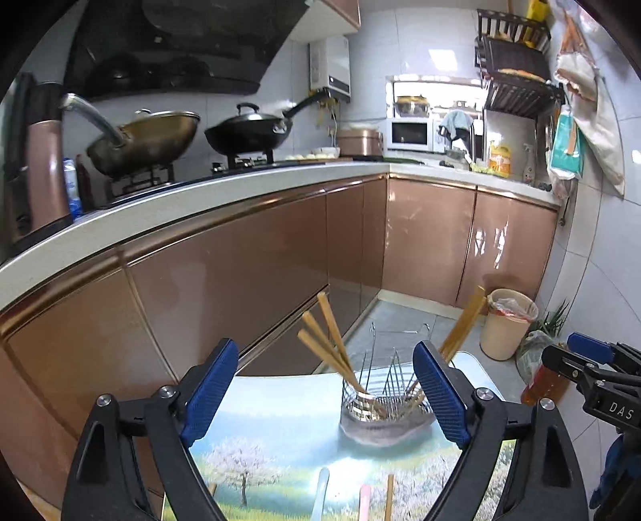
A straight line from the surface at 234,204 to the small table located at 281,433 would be 0.412 meters long.
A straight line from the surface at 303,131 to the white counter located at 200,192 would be 1.250 meters long.
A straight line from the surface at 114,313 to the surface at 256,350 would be 0.368 meters long.
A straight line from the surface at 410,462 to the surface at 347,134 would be 1.629 meters long.
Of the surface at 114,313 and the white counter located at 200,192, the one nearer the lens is the surface at 114,313.
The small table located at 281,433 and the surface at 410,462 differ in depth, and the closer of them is the surface at 410,462.
